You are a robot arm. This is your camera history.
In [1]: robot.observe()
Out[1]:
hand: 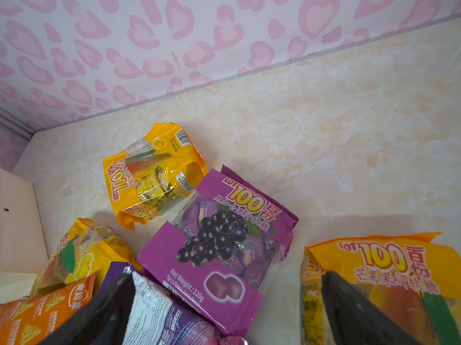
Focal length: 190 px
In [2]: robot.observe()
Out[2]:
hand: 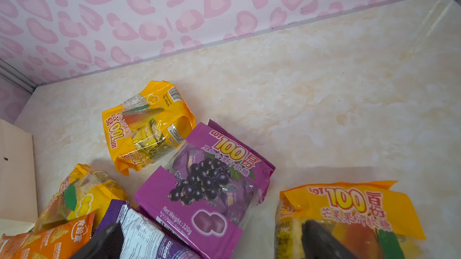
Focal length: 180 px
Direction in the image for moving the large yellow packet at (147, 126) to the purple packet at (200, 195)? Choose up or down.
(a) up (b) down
(b) down
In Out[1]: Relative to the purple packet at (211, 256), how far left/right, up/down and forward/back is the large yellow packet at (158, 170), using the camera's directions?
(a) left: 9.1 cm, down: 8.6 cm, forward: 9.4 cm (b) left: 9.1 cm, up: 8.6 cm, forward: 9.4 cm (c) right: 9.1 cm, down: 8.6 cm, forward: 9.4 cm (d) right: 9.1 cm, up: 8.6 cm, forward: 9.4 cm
(b) left: 9.1 cm, up: 8.6 cm, forward: 9.4 cm
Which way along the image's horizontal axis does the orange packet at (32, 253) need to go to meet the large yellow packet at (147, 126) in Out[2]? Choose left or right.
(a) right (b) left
(a) right
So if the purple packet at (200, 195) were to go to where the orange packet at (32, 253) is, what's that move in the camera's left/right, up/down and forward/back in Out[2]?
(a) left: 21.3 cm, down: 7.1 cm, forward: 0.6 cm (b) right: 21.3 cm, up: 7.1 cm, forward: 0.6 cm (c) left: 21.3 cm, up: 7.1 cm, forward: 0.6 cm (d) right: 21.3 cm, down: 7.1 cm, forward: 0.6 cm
(a) left: 21.3 cm, down: 7.1 cm, forward: 0.6 cm
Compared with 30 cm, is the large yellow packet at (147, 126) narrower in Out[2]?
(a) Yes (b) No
(a) Yes
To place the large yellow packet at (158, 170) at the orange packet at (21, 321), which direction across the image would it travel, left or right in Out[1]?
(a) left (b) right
(a) left
